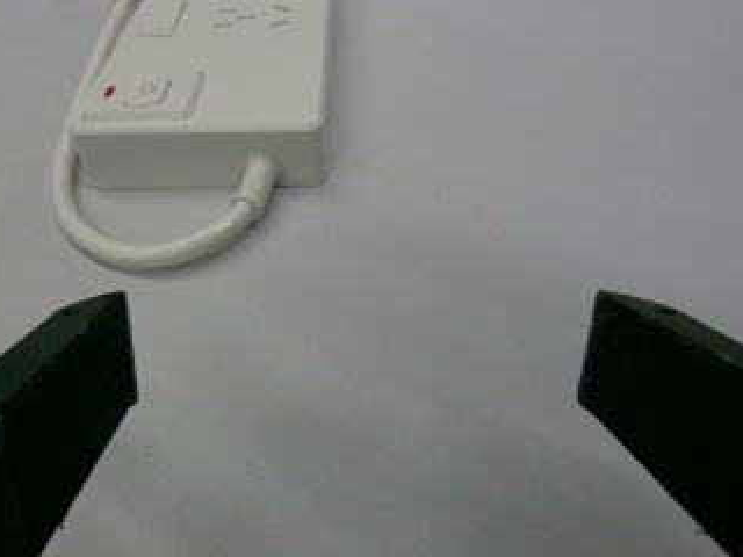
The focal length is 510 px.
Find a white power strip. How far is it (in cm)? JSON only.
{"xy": [200, 112], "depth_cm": 16.8}
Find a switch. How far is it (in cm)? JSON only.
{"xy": [159, 29], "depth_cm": 20.6}
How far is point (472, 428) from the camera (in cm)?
12.1
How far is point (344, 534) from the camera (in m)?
0.11
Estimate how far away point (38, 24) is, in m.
0.27
